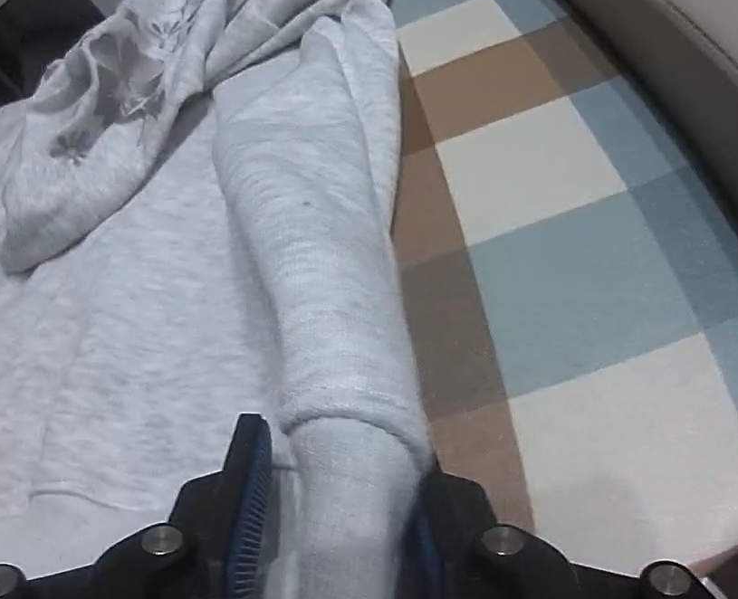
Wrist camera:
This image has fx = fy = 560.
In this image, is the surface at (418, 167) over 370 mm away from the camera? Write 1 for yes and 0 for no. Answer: 0
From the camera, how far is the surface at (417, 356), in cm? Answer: 18.5 cm
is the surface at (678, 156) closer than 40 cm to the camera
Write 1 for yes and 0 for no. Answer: 1
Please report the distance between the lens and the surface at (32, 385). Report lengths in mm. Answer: 249 mm
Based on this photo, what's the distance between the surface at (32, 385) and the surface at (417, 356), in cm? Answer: 20.2 cm
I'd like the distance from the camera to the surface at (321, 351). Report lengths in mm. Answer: 133 mm
